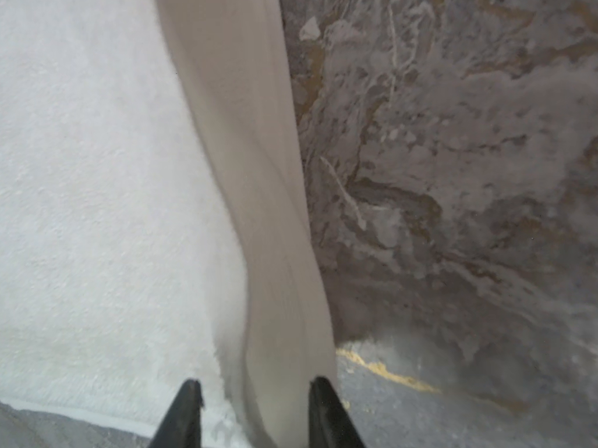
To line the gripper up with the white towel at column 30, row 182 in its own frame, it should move 0.072 m left and 0.028 m up.
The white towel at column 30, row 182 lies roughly 0.094 m from the fingertips.
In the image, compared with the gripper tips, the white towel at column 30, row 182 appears higher.
